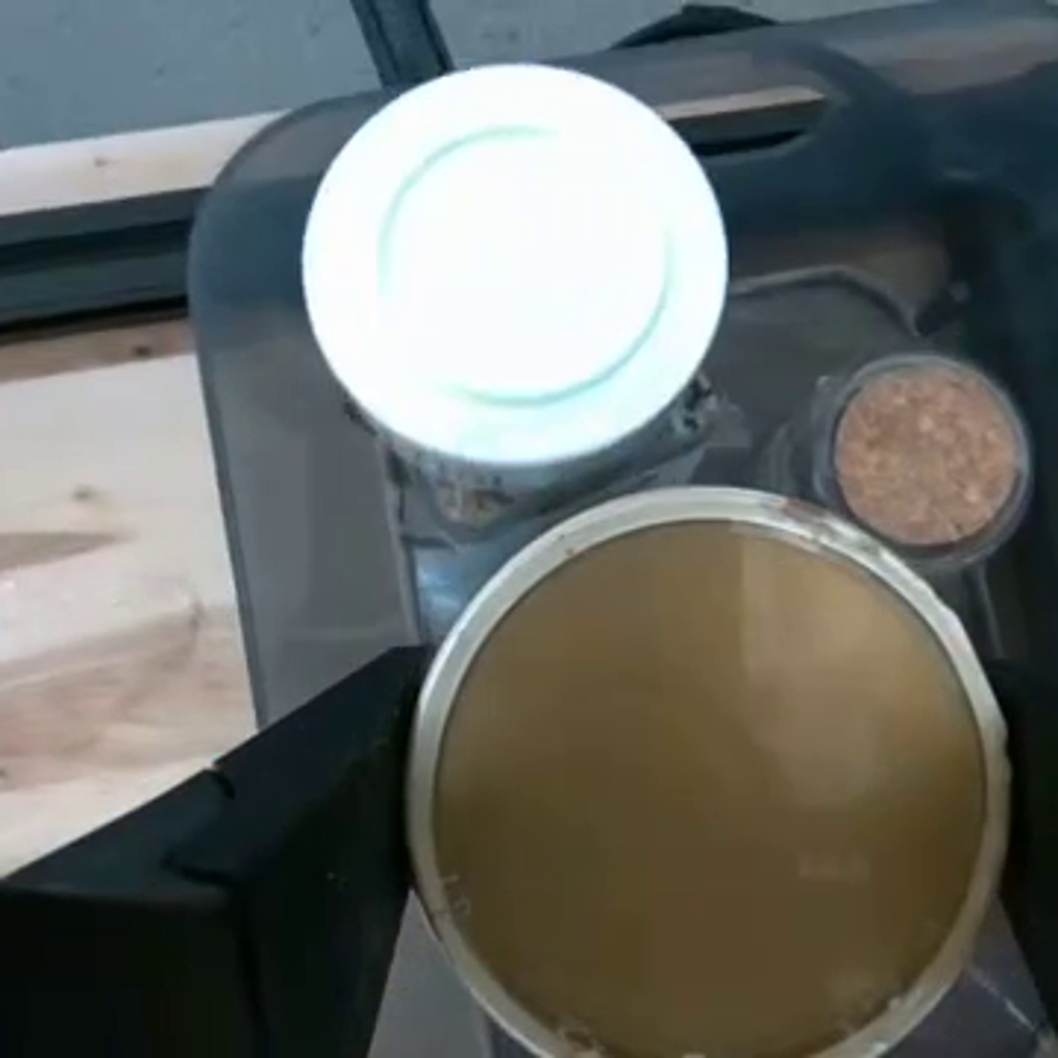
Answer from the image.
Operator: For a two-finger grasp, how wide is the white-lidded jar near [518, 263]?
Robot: 4.5 cm.
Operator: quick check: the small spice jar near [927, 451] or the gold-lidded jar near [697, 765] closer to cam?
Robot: The gold-lidded jar.
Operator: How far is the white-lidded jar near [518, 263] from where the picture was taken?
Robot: 10.1 cm.
